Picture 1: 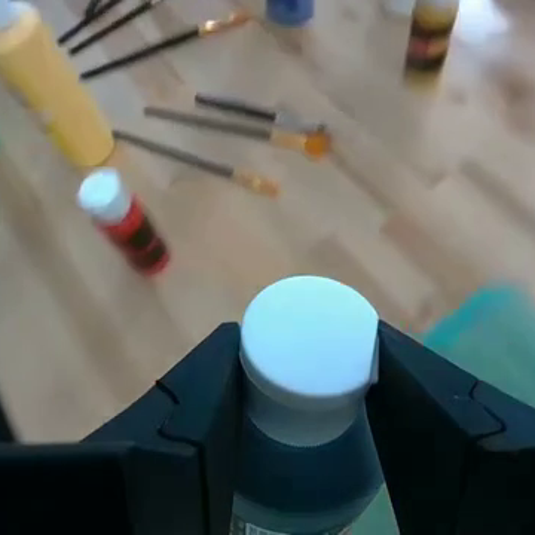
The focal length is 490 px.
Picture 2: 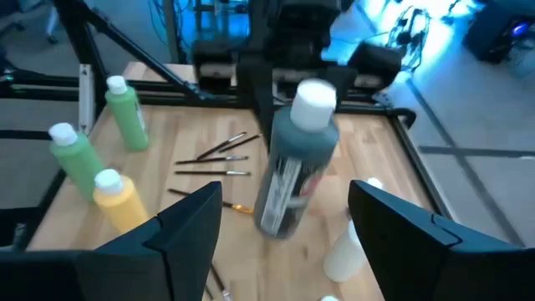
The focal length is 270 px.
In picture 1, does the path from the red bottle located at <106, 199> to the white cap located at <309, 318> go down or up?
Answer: down
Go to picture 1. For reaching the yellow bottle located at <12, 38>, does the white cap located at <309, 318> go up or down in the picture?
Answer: up
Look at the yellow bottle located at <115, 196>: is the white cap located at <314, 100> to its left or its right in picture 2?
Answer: right
